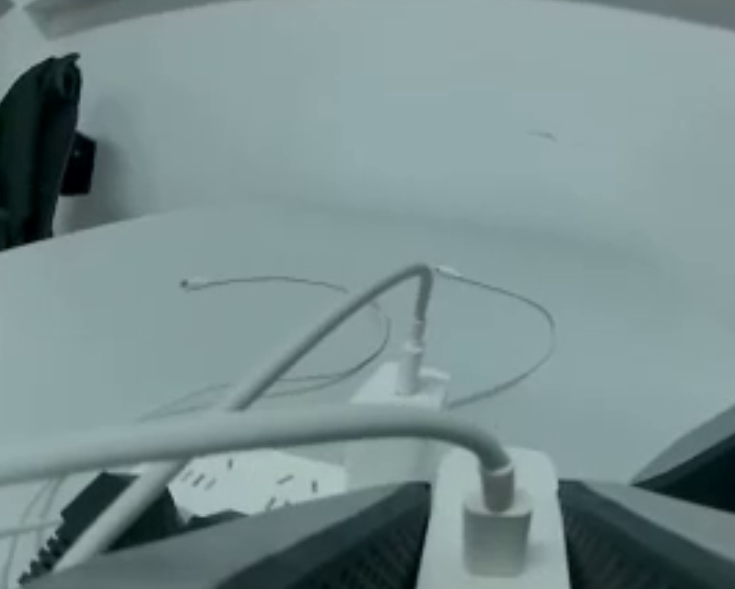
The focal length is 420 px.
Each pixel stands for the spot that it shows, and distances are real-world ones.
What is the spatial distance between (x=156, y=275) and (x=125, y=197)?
4.971 feet

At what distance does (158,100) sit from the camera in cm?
153.3

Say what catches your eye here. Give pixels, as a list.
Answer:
- white charger [495, 579]

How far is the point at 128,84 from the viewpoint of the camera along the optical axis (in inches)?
62.83

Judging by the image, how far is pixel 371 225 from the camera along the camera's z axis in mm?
859

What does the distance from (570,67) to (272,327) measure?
37.18 inches

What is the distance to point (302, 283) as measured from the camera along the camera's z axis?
0.521m

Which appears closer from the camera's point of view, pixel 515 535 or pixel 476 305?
pixel 515 535

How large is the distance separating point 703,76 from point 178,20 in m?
1.718

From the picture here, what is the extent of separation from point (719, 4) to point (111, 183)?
2.272m

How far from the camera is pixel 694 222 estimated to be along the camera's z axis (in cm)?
82.0

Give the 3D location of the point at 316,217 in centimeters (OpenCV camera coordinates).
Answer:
(-11.2, -16.5, 91.4)

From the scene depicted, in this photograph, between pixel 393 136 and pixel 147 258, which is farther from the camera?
pixel 393 136

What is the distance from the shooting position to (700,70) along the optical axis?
70.9 centimetres

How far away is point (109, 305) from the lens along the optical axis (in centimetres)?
43.9

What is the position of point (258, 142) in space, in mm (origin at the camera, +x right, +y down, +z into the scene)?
(-370, -489, 1362)

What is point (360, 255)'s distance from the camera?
650 mm

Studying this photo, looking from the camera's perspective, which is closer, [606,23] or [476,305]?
[476,305]
